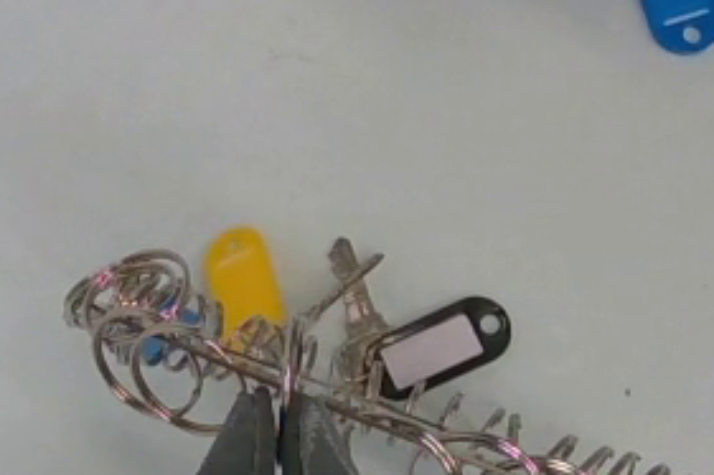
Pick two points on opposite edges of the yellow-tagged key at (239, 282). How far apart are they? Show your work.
Real size: about 2.1 cm
Edges: (211, 291), (274, 273)
Size in pixels = sqrt((274 - 211)^2 + (291 - 273)^2) = 66 px
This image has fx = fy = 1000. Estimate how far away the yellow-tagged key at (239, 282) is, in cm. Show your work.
Depth = focal length * real size / size in pixels = 1000 * 2.1 / 66 = 31.8 cm
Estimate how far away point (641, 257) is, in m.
0.306
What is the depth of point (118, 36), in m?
0.352
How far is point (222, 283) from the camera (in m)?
0.318
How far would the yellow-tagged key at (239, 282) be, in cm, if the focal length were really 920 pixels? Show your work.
Depth = focal length * real size / size in pixels = 920 * 2.1 / 66 = 29.3 cm
